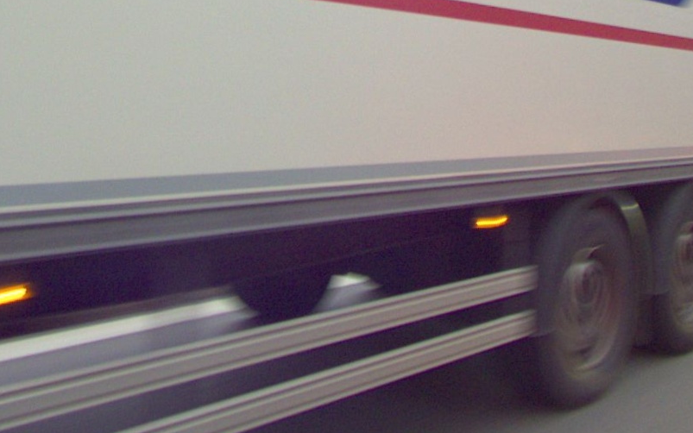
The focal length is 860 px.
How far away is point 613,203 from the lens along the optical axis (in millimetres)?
5133

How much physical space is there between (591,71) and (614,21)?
32 cm

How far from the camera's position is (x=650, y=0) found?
4.66m

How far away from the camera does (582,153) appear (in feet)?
13.7

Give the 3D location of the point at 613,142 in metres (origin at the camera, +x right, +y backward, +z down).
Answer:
(1.23, -4.24, -0.35)

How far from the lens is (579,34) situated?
4115 millimetres

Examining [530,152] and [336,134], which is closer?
[336,134]

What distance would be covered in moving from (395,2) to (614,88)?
176 centimetres

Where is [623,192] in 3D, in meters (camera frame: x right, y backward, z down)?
(1.48, -4.96, -0.14)

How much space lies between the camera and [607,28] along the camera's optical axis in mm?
4325

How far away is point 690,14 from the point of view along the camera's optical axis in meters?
5.09

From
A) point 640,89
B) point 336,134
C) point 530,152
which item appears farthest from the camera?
point 640,89

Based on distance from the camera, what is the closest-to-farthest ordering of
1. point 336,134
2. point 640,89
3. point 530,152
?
1. point 336,134
2. point 530,152
3. point 640,89

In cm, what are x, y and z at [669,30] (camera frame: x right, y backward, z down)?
(174, -488, -99)

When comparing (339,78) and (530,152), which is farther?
(530,152)

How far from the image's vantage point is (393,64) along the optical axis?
312cm

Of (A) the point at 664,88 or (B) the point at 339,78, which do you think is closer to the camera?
(B) the point at 339,78

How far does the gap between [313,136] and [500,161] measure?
99cm

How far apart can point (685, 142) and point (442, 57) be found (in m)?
2.33

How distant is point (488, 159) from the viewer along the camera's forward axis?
3.47 metres

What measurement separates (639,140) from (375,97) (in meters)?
2.16

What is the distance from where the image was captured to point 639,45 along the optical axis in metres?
4.64

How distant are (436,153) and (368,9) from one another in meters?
0.57
